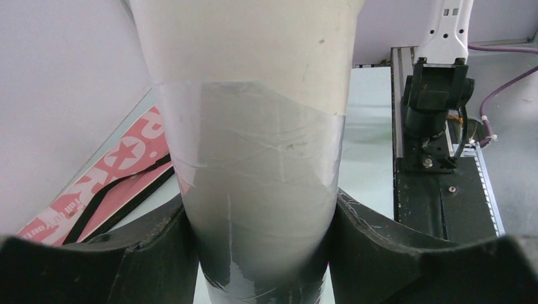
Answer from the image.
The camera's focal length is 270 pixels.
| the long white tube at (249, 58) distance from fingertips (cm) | 10.0 |
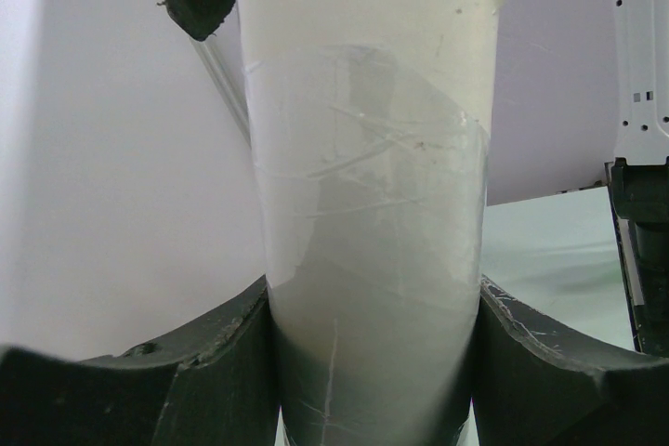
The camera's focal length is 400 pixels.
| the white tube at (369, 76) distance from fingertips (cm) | 8.8 |
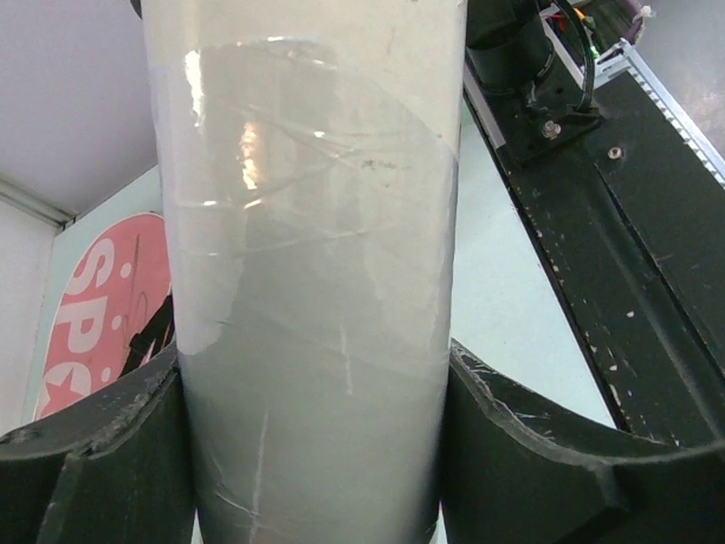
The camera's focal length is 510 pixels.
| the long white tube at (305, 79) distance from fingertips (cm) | 9.0 |
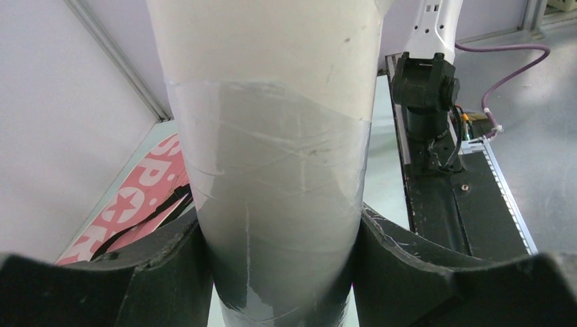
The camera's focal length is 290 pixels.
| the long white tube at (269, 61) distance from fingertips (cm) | 9.7 |
